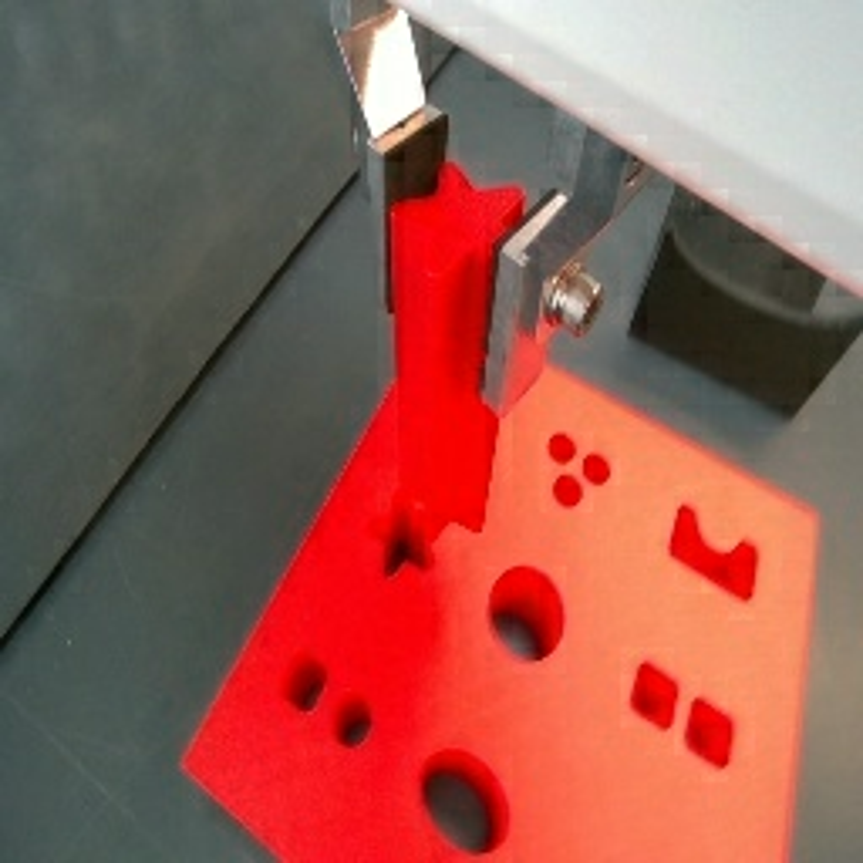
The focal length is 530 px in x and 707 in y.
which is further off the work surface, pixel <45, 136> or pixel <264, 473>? Pixel <45, 136> is higher.
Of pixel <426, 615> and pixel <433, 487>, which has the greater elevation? Pixel <433, 487> is higher.
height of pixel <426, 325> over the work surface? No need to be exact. Its height is 19 centimetres.
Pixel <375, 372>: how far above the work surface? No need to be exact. It's 0 centimetres up.
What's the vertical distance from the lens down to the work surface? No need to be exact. The camera is at 29 centimetres.
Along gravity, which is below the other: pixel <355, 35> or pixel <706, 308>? Pixel <706, 308> is lower.
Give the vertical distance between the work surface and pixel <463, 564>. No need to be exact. Its height is 5 centimetres.
